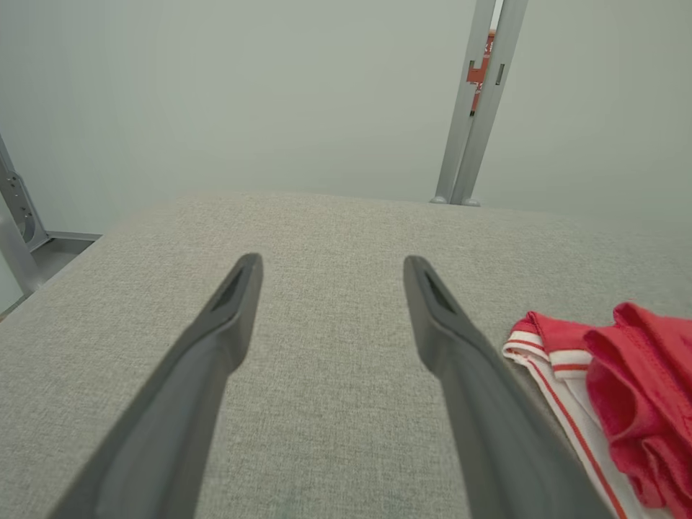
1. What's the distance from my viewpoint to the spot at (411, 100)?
65.8 cm
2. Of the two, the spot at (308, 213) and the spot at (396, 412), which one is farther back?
the spot at (308, 213)
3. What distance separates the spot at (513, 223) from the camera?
40.6 cm
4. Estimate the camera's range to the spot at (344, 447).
18.6 cm
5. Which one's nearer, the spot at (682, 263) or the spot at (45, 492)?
the spot at (45, 492)
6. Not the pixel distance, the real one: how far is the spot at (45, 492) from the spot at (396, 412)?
18.3 cm
